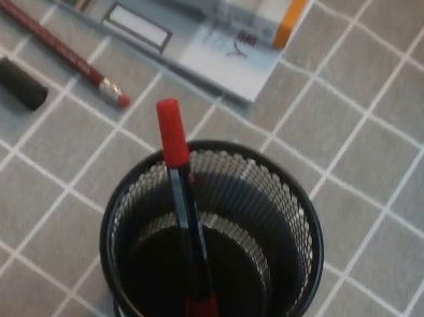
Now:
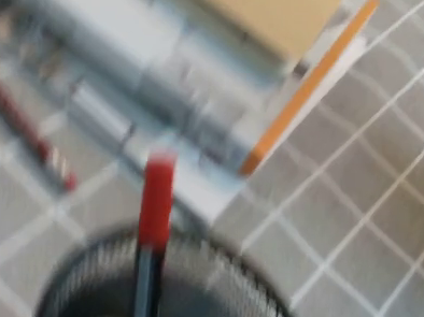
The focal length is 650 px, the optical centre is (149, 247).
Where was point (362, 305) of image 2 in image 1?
[407, 142]
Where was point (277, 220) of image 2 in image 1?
[316, 82]
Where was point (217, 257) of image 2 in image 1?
[237, 160]
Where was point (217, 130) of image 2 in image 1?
[245, 14]
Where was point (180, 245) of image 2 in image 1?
[204, 157]
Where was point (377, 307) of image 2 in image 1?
[422, 140]
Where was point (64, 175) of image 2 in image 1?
[117, 98]
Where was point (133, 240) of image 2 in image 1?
[163, 162]
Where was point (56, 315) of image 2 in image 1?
[121, 228]
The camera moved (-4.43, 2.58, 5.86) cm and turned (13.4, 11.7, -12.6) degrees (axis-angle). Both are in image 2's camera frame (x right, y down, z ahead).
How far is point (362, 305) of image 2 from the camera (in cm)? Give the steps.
Match in image 1: (407, 142)
Lens distortion: small
With the camera's turn undone = (407, 142) rotated by (-13.4, -11.7, 12.6) degrees = (262, 337)
Parallax in x = 262 - 362 = -100 px
Pixels from centre = 262 - 149 = 113 px
Depth = (focal length * move right - pixels from centre * move ahead) / parallax = (650 * (-4.43) - 113 * 5.86) / (-100) = (-2879.5 - 662.18) / (-100) = -3541.68 / (-100) = 35.4 cm
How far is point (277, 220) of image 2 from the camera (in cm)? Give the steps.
Match in image 1: (316, 82)
Lens distortion: small
With the camera's turn undone = (316, 82) rotated by (-13.4, -11.7, 12.6) degrees = (191, 263)
Parallax in x = 191 - 277 = -86 px
Pixels from centre = 191 - 149 = 42 px
Depth = (focal length * move right - pixels from centre * move ahead) / parallax = (650 * (-4.43) - 42 * 5.86) / (-86) = (-2879.5 - 246.12) / (-86) = -3125.62 / (-86) = 36.3 cm
